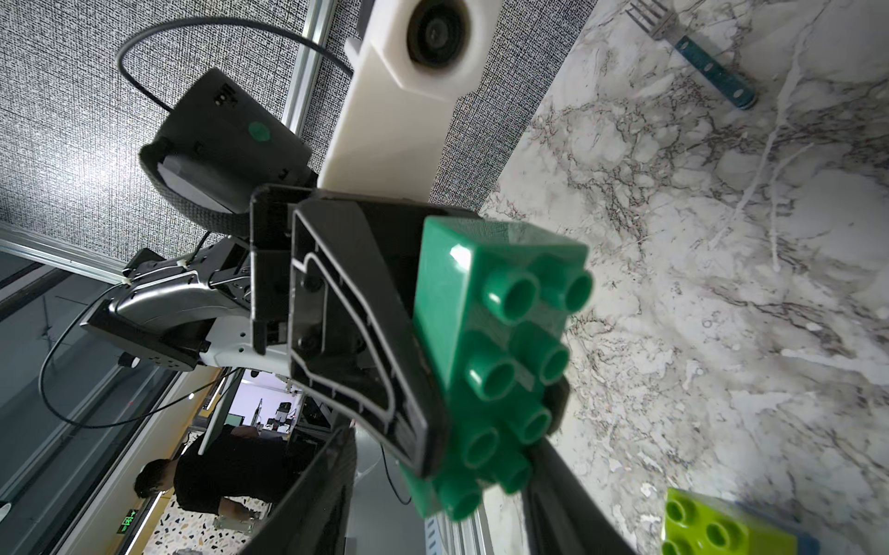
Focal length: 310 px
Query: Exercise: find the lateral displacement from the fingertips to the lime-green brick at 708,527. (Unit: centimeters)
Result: 11.8 to the right
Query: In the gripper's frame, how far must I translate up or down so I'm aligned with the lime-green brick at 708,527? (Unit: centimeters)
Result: 6.5 down
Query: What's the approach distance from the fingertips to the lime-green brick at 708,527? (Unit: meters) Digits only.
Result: 0.012
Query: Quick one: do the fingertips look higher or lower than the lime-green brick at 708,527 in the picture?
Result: higher
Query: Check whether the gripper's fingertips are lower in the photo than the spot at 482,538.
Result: no
